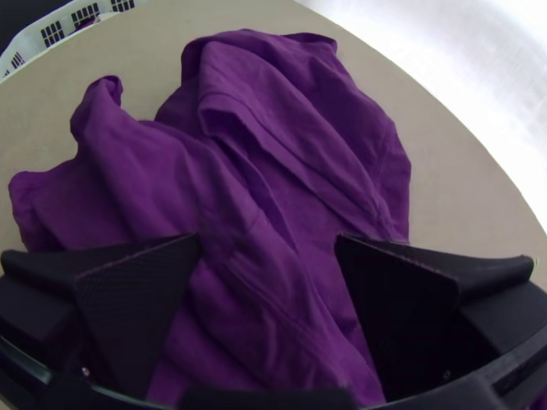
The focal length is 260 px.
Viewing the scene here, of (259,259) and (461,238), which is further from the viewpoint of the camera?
(461,238)

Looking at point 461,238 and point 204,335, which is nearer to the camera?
point 204,335

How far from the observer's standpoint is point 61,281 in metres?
0.04

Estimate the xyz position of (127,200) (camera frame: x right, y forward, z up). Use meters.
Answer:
(-0.068, 0.109, 0.000)

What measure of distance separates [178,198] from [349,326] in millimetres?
121

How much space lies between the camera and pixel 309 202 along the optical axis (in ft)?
0.53

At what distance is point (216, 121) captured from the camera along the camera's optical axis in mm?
141

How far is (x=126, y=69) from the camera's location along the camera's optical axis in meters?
0.26

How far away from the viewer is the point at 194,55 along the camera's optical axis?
0.18 metres

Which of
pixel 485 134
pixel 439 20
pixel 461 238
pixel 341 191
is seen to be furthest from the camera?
pixel 485 134

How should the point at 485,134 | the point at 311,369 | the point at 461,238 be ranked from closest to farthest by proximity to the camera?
1. the point at 311,369
2. the point at 461,238
3. the point at 485,134

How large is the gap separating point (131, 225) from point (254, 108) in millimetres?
104

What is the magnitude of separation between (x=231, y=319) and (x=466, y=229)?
21.1 cm

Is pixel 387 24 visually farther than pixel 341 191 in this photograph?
Yes

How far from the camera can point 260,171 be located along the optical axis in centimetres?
15.6

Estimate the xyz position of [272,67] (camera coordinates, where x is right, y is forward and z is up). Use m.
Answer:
(-0.001, 0.173, 0.101)

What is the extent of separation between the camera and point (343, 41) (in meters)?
0.30

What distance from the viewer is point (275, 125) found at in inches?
6.46

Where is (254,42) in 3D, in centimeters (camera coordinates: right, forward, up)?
(-1.5, 18.4, 13.2)

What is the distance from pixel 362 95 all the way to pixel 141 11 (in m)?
0.44

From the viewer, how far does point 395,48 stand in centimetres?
34.2

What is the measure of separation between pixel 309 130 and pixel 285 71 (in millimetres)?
64

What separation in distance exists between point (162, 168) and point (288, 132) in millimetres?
84
